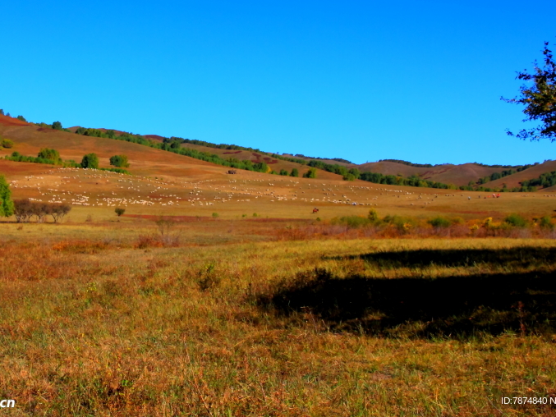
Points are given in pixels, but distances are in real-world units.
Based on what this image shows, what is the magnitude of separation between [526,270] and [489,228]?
900 inches

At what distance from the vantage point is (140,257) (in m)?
21.7

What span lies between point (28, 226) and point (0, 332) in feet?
146

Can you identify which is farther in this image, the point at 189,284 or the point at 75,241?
the point at 75,241

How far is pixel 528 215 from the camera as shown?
58.2 m

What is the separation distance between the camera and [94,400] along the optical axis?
4945mm

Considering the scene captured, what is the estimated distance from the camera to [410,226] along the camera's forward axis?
39.6 metres

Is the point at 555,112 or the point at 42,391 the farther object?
the point at 555,112

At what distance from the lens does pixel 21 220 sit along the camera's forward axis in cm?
6299

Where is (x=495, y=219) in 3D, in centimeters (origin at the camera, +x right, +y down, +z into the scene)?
(2267, 116, 5222)

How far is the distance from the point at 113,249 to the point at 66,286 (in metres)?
13.5

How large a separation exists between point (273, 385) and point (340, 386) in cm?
70

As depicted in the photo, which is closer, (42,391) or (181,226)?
(42,391)

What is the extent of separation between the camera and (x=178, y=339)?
25.3 ft

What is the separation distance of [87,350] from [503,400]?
5.09m

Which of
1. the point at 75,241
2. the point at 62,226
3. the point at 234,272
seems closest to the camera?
the point at 234,272

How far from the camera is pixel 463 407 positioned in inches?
179

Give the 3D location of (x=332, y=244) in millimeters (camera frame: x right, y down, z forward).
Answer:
(2439, 1618, 22406)

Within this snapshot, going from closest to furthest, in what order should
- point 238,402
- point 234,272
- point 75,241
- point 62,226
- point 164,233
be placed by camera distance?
1. point 238,402
2. point 234,272
3. point 75,241
4. point 164,233
5. point 62,226

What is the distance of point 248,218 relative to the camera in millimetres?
66840

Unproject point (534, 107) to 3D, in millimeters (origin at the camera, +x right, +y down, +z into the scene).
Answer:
(7588, -2985, 14877)

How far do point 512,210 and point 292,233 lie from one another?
5120cm

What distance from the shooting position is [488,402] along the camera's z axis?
15.2 feet
